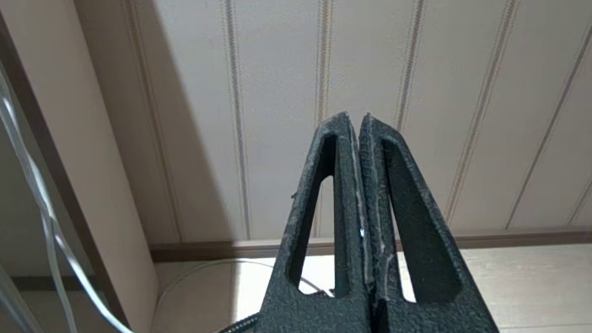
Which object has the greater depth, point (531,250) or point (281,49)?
point (531,250)

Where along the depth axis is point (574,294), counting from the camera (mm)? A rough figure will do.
937 millimeters

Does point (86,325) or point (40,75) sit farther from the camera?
point (86,325)

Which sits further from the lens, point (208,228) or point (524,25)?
point (208,228)

